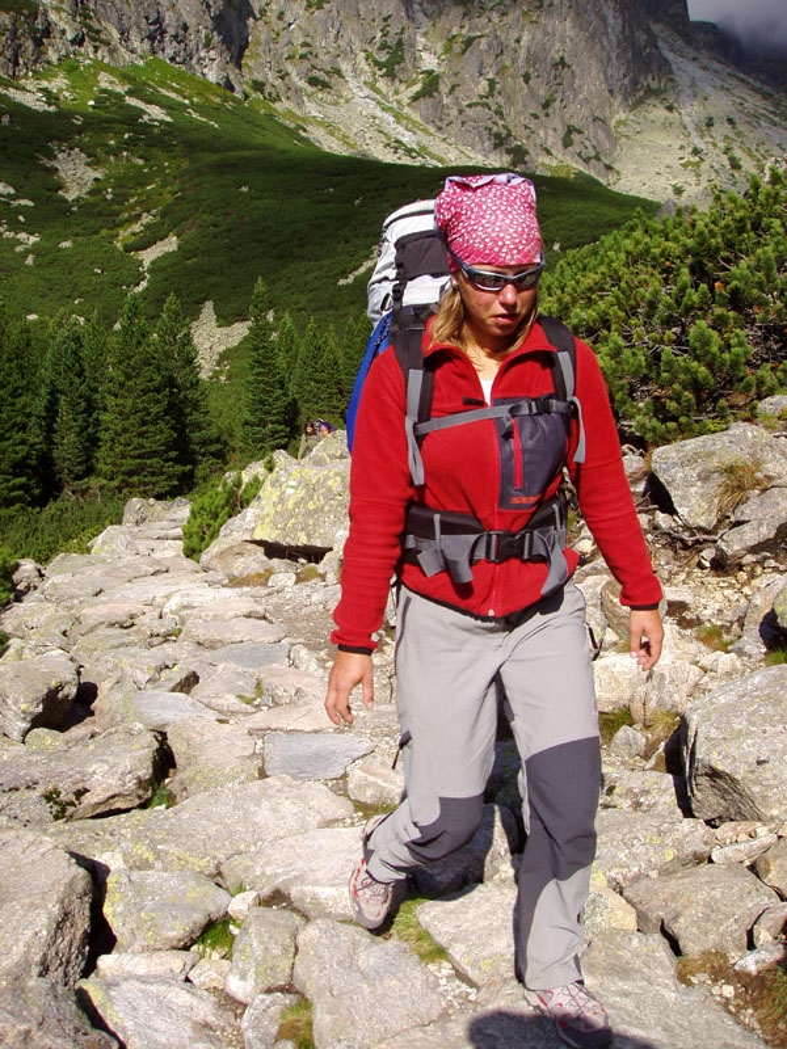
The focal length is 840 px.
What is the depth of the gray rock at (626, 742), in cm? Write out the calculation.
Edge pixels: (609, 744), (648, 744)
True span ≈ 18.8 cm
Span in pixels = 648 − 609 = 39 px
Depth = focal length × true span / span in pixels = 840 × 18.8 / 39 = 404.9 cm
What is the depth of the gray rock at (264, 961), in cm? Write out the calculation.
Edge pixels: (268, 907), (247, 1004)
True span ≈ 33.0 cm
Span in pixels = √((268 − 247)² + (1004 − 907)²) = 99 px
Depth = focal length × true span / span in pixels = 840 × 33.0 / 99 = 280.0 cm
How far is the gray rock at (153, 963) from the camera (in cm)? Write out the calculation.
Edge pixels: (96, 963), (194, 965)
True span ≈ 34.0 cm
Span in pixels = √((194 − 96)² + (965 − 963)²) = 98 px
Depth = focal length × true span / span in pixels = 840 × 34.0 / 98 = 291.4 cm
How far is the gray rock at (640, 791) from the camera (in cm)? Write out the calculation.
Edge pixels: (602, 793), (687, 803)
True span ≈ 37.3 cm
Span in pixels = √((687 − 602)² + (803 − 793)²) = 86 px
Depth = focal length × true span / span in pixels = 840 × 37.3 / 86 = 364.3 cm
